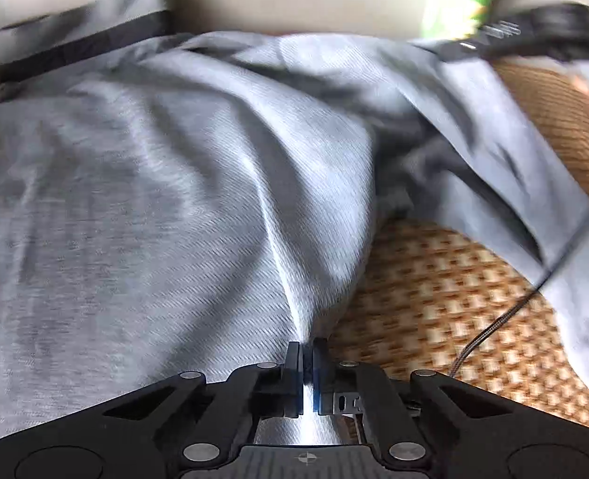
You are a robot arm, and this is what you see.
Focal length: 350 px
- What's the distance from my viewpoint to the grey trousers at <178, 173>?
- The grey trousers at <178, 173> sits about 18.9 cm away.
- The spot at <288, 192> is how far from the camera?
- It's about 18.4 cm away.
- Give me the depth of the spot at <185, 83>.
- Roughly 24.0 cm from the viewpoint.
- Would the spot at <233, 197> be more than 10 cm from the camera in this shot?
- yes
